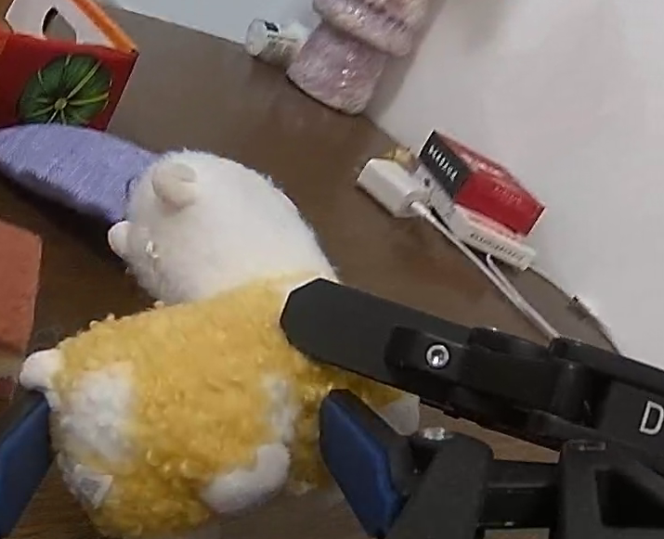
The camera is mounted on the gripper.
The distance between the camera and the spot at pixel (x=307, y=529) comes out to 263 millimeters.
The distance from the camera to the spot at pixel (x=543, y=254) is 745 millimeters.
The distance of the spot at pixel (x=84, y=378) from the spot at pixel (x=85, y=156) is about 207 millimeters.
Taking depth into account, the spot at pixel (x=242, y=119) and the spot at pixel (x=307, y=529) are 442 millimeters apart.
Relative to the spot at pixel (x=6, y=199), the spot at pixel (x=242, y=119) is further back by 297 millimeters.
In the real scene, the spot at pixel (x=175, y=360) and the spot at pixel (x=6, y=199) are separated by 222 millimeters, point to point.
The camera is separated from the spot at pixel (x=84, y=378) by 151 millimeters.
